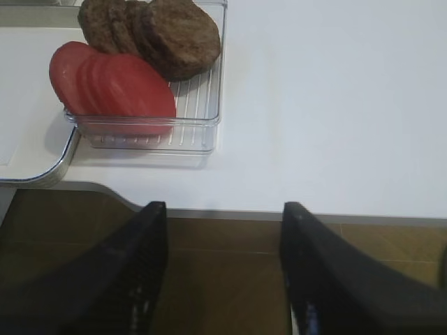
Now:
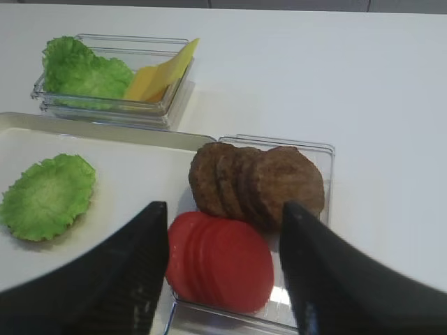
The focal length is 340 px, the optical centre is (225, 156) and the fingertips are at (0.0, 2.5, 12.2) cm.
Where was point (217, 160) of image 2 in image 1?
[109, 6]
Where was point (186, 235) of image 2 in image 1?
[77, 61]
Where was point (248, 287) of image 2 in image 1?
[148, 107]
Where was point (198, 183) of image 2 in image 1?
[88, 20]
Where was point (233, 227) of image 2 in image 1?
[130, 60]
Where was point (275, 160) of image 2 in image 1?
[169, 4]
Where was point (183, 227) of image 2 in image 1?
[73, 54]
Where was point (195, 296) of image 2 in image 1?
[92, 112]
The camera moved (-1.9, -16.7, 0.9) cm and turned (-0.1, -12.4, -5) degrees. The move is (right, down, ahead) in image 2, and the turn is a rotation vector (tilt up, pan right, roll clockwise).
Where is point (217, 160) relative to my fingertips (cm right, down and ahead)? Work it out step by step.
In image 1: (109, 6)
Lens distortion: small
With the camera's turn undone = (109, 6) rotated by (0.1, 12.4, 5) degrees = (199, 6)
Parallax in y = 6 - 160 = -154 px
Pixels from centre = 6 - 156 = -150 px
Depth = (focal length × move down - pixels from centre × move ahead) / parallax = (340 × (-16.7) - (-150) × 0.9) / (-154) = (-5678 - (-135)) / (-154) = -5543 / (-154) = 36.0 cm
Right of the camera = (x - centre x) × depth / focal length = (217 - 225) × 36.0 / 340 = -0.8 cm
Down from the camera = (y - centre y) × depth / focal length = (160 - 156) × 36.0 / 340 = 0.4 cm
From the fingertips = (right, down, depth) - fingertips = (-0.8, 0.4, 36.0) - (0.0, 2.5, 12.2) = (-0.8, -2.1, 23.8) cm
If I closed now, would that point be between the fingertips? no
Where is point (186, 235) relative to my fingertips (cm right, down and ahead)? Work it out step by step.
In image 1: (77, 61)
Lens distortion: small
With the camera's turn undone = (77, 61) rotated by (0.1, 12.4, 5) degrees = (166, 58)
Parallax in y = 58 - 235 = -177 px
Pixels from centre = 58 - 156 = -98 px
Depth = (focal length × move down - pixels from centre × move ahead) / parallax = (340 × (-16.7) - (-98) × 0.9) / (-177) = (-5678 - (-88.2)) / (-177) = -5589.8 / (-177) = 31.6 cm
Right of the camera = (x - centre x) × depth / focal length = (186 - 225) × 31.6 / 340 = -3.6 cm
Down from the camera = (y - centre y) × depth / focal length = (235 - 156) × 31.6 / 340 = 7.3 cm
From the fingertips = (right, down, depth) - fingertips = (-3.6, 7.3, 31.6) - (0.0, 2.5, 12.2) = (-3.6, 4.8, 19.4) cm
If I closed now, would that point be between the fingertips? no
